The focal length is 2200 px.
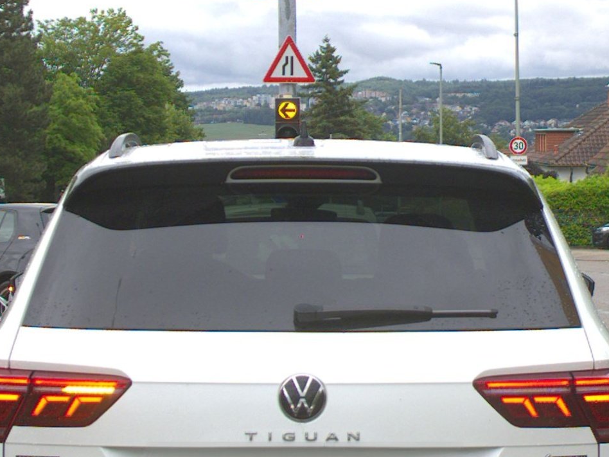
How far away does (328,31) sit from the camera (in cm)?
3394

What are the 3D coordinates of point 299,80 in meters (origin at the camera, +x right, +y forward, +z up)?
(-0.08, 34.00, 2.28)

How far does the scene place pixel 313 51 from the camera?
3402cm

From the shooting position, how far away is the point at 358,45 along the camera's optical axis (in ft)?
112

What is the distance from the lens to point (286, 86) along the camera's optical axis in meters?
34.0

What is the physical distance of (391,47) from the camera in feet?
111

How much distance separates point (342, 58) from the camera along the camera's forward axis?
33957 millimetres

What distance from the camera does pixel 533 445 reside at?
495cm

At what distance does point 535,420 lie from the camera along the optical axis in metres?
4.95

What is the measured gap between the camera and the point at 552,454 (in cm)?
494

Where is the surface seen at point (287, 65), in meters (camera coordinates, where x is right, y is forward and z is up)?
(-0.26, 33.59, 2.47)
